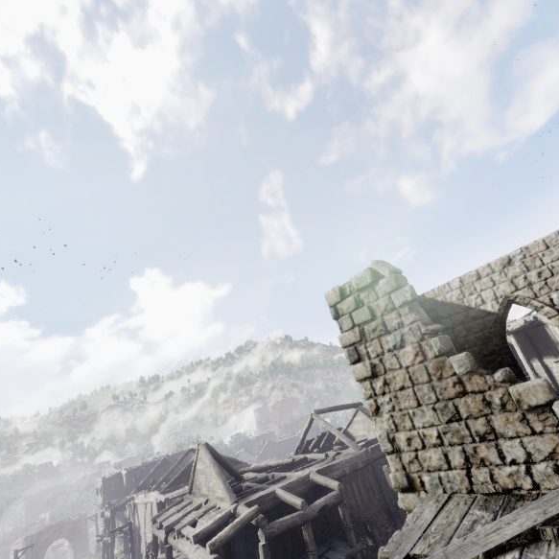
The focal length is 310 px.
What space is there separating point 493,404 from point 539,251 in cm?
664

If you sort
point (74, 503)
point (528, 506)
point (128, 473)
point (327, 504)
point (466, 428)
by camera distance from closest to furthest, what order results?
point (528, 506) → point (466, 428) → point (327, 504) → point (128, 473) → point (74, 503)

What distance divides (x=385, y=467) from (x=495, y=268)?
13.4m

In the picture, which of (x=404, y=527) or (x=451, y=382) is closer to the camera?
(x=404, y=527)

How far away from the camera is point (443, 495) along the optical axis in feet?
19.3

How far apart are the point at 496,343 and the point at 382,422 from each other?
19.2 feet

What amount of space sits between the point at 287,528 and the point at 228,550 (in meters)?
4.59

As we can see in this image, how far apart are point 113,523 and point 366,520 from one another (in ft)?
91.7

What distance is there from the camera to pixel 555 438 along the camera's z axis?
4.84m

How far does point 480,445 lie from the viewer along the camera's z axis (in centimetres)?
556

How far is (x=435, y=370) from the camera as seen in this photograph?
624 cm

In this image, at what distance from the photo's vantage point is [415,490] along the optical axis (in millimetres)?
6289

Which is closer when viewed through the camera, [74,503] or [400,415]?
[400,415]

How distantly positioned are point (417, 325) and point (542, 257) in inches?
243

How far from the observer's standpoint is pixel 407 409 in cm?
659

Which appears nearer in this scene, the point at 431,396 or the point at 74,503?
the point at 431,396

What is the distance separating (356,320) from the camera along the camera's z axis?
7.64 m

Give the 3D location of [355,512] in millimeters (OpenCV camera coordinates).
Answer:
(4415, 13597, 17170)

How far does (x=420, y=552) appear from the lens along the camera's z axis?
14.2 ft

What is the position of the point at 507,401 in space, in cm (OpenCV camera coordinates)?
(410, 221, 534)

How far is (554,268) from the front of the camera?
9.22 m

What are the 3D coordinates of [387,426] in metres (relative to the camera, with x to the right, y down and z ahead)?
(2.49, 3.40, 6.86)

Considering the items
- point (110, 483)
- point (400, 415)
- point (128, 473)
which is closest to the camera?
point (400, 415)
